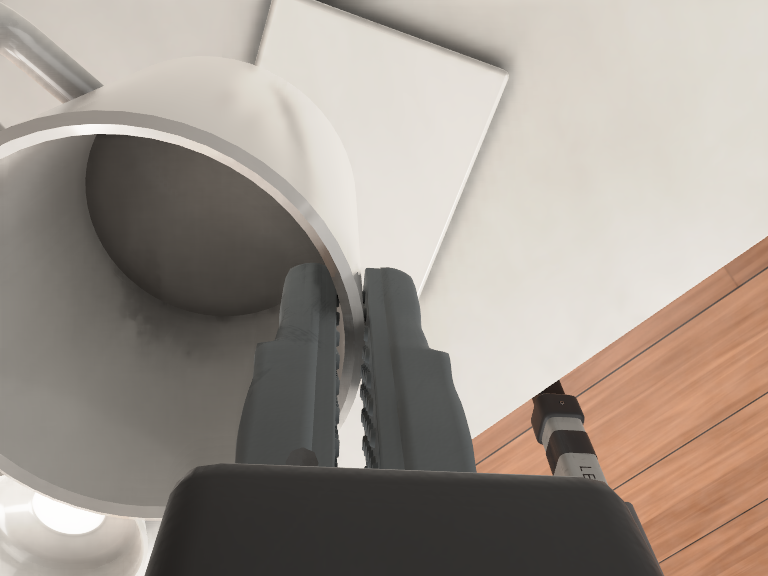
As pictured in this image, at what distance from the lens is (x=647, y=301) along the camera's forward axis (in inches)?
16.82

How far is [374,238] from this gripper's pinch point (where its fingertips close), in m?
0.225

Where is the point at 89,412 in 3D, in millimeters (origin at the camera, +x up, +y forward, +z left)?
(-31, 180, 72)

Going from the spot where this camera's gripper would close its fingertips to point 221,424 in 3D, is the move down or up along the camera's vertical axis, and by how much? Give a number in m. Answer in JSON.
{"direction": "down", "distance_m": 0.032}

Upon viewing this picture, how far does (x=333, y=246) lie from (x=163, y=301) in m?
0.120

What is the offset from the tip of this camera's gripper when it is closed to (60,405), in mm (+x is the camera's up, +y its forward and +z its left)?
(-26, 7, 69)

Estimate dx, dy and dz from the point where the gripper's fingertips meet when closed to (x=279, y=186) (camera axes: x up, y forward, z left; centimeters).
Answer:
(2.1, -3.8, 1.0)

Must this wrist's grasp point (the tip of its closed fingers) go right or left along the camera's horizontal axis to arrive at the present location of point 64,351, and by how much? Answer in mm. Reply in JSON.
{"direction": "left", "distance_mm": 74}

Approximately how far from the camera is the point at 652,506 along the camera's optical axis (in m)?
1.757

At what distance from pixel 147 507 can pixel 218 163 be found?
0.341ft

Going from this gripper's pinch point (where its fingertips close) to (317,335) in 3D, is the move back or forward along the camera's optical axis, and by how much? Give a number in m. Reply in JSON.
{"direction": "back", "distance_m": 0.036}

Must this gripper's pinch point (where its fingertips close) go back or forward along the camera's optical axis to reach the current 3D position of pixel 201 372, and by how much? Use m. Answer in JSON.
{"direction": "forward", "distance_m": 0.041}

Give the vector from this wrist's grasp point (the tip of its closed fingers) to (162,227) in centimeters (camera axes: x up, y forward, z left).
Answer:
(2.1, 5.8, 6.1)

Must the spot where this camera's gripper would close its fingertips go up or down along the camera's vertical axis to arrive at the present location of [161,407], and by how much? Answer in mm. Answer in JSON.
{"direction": "down", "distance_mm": 29}

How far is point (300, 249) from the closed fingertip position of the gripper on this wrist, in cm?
6.7

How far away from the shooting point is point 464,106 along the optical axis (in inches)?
14.33

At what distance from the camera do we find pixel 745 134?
15.27 inches

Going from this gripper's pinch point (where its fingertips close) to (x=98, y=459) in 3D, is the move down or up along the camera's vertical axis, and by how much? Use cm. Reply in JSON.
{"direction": "down", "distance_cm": 3.7}

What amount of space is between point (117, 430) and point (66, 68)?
93mm

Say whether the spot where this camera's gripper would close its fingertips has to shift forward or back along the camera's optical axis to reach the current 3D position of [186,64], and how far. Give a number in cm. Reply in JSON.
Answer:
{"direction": "forward", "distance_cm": 2.0}
